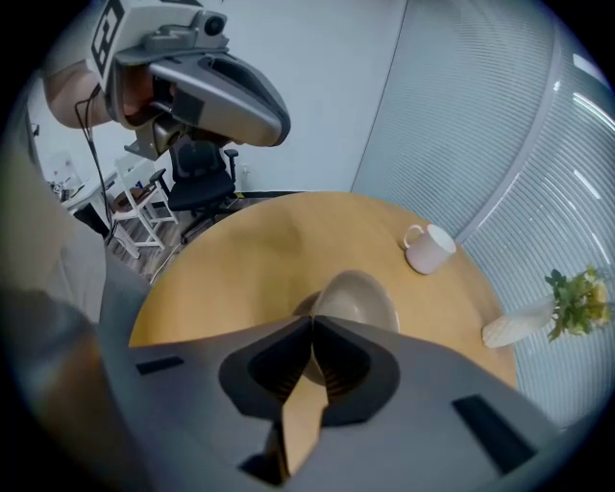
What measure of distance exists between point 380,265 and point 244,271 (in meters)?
0.270

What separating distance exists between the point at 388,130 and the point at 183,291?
4.564ft

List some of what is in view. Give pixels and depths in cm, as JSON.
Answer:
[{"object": "tan bowl", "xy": [360, 297], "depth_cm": 14.8}, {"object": "white mug", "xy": [430, 249], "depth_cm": 25.1}]

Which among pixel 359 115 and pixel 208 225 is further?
pixel 208 225

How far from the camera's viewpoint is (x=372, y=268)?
11.23 inches

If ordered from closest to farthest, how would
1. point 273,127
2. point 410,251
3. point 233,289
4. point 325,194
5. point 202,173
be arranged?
point 273,127 → point 233,289 → point 410,251 → point 325,194 → point 202,173

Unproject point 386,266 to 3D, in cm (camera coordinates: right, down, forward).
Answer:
(16.6, 4.9, 29.4)

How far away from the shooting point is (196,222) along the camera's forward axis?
1.091 m

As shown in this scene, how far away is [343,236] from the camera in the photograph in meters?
0.334

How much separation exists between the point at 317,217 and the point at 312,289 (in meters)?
0.193

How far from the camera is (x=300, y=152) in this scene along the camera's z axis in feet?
4.129

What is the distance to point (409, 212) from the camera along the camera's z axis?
0.487m

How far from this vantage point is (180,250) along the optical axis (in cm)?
97.9

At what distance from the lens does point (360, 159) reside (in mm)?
1313

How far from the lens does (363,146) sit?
1201mm

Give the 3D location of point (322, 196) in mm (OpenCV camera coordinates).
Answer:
(37, -149, 438)

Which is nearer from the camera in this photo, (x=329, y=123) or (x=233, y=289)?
(x=233, y=289)

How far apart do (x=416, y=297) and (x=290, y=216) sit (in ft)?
1.105
